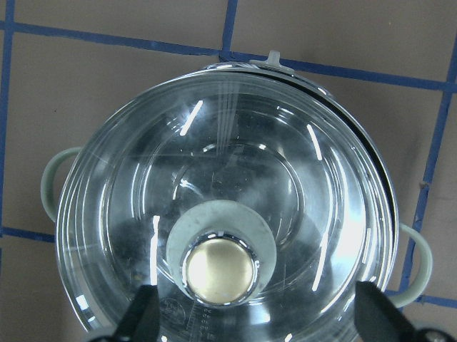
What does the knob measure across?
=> approximately 0.039 m
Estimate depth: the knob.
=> approximately 0.183 m
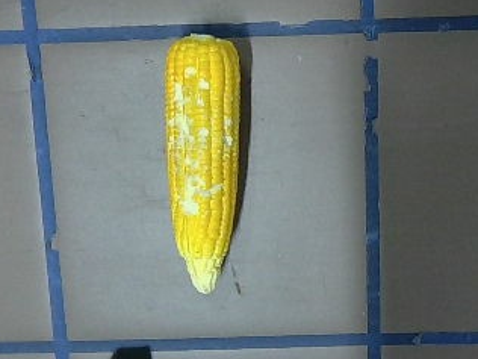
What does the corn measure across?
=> approximately 0.046 m
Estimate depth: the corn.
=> approximately 0.461 m
